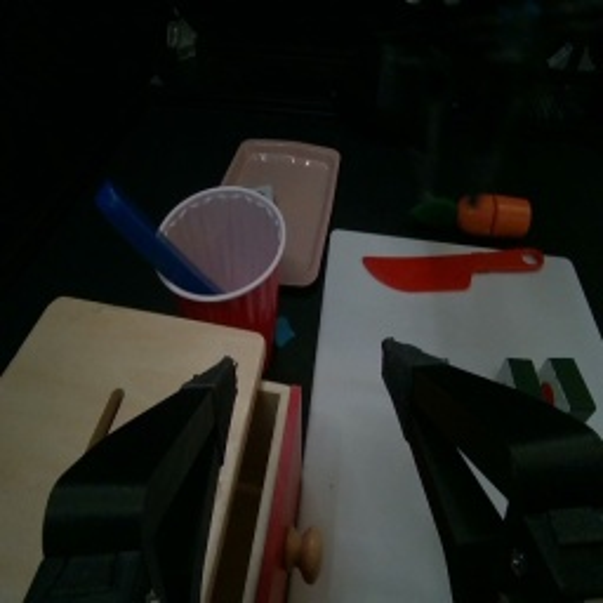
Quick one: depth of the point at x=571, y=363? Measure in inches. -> 10.3 in or so.
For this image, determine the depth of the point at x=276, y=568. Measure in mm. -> Maybe 172 mm.
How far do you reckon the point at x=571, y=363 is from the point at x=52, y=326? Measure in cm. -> roughly 34.5 cm
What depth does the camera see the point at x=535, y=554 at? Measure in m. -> Looks like 0.068 m.
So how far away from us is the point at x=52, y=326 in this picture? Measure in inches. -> About 8.2 in from the camera.
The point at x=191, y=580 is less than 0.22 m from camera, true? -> yes
